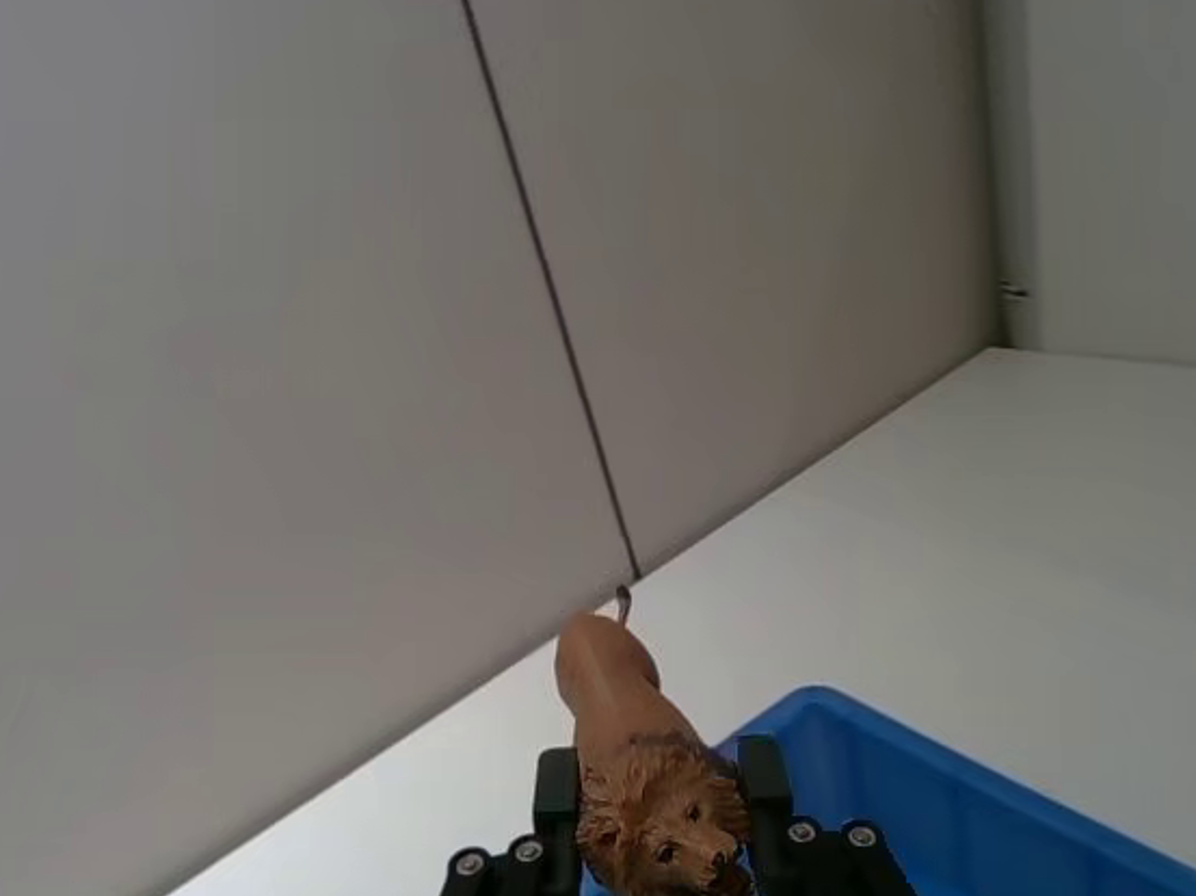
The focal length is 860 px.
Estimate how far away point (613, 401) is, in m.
0.539
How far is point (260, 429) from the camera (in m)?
0.411
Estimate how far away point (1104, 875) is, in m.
0.250
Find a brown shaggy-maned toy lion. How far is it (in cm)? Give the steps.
Position in the image: (665, 821)
Endpoints: (583, 776), (718, 757)
Apparent size = √((718 − 583)² + (776 − 757)²) = 136 px
True size ≈ 2.7 cm
Distance from the camera = focal length × true size ÷ apparent size = 860 × 2.7 ÷ 136 = 17.1 cm
